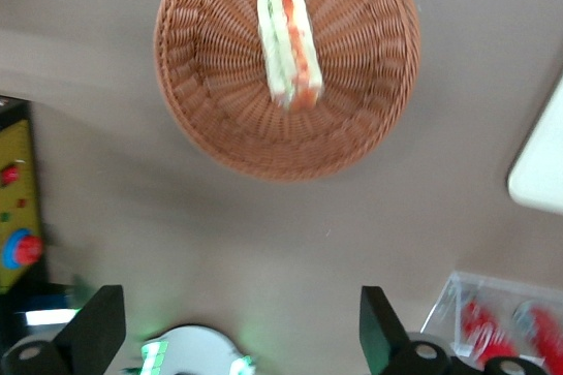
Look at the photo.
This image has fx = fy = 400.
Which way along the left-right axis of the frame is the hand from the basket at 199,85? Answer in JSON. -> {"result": "right"}
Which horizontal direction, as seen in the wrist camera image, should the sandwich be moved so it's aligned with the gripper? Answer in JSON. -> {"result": "left"}
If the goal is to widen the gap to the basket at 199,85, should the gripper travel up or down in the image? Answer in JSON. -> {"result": "down"}
